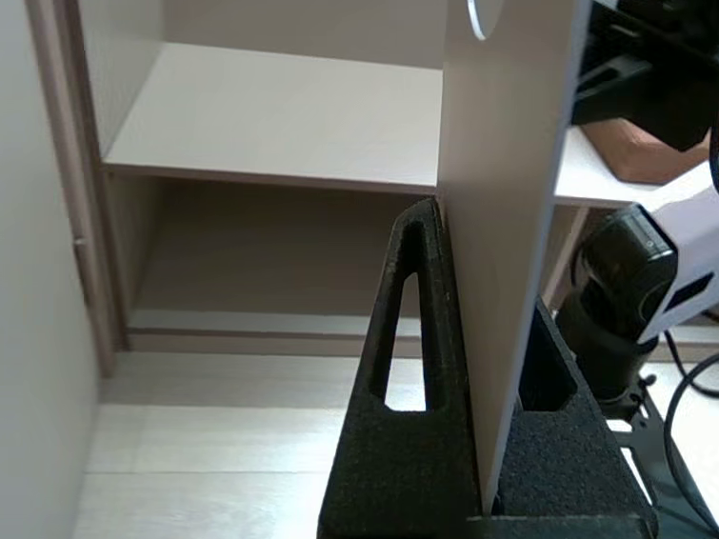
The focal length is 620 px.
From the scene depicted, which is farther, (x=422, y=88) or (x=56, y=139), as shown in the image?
(x=422, y=88)

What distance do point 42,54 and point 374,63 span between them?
2.163ft

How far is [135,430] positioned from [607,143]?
0.888 metres

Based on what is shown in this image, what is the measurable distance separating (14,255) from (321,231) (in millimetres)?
796

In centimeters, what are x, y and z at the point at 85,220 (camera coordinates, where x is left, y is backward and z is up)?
(38.0, -87.4, 7.0)

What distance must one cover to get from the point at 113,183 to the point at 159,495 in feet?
1.561

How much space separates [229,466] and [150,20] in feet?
2.452

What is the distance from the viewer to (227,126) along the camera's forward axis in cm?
99.3

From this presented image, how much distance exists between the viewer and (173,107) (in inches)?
39.51

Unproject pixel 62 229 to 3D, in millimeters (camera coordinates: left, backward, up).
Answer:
(380, -809, 54)

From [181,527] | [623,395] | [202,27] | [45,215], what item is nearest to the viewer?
[623,395]

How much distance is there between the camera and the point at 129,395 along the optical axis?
107.0 cm

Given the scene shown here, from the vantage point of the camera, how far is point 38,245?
2.370ft

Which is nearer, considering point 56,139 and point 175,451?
point 56,139

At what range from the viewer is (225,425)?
3.476 feet

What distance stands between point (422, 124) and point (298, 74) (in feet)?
0.856

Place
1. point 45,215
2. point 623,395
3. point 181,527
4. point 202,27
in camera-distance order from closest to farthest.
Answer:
point 623,395 → point 45,215 → point 181,527 → point 202,27

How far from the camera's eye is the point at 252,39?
1150 mm

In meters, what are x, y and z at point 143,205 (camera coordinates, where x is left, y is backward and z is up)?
(0.410, -1.194, 0.125)

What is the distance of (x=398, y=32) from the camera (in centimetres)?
117.1

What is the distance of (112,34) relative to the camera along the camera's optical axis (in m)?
0.849

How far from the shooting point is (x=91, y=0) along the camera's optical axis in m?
0.755
